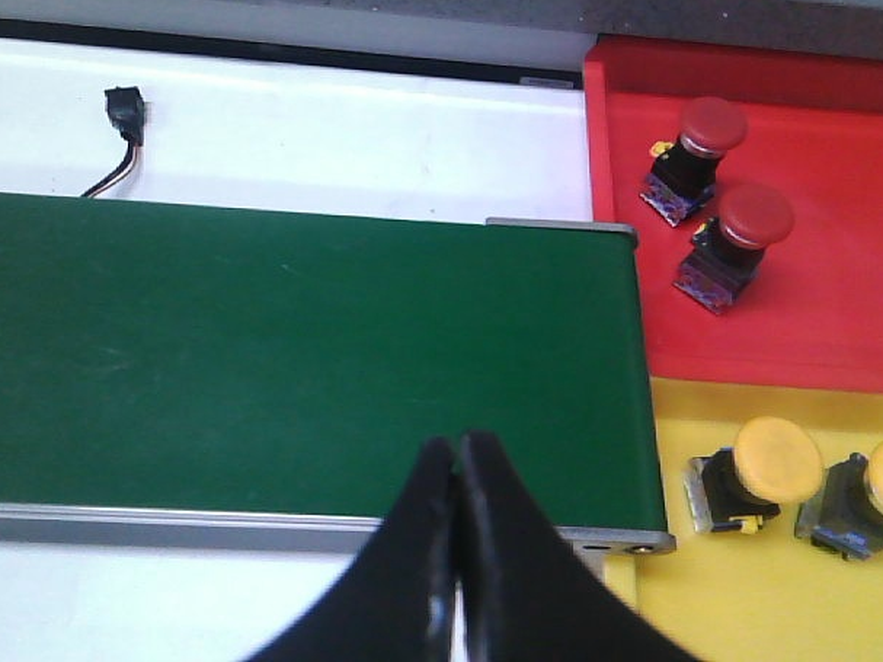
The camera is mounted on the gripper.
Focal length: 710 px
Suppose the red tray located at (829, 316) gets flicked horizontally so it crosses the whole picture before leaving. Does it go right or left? left
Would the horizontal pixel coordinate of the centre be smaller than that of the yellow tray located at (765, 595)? yes
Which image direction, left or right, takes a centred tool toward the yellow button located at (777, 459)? right
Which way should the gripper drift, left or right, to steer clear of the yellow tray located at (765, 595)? left
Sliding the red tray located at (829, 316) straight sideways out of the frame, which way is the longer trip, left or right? left
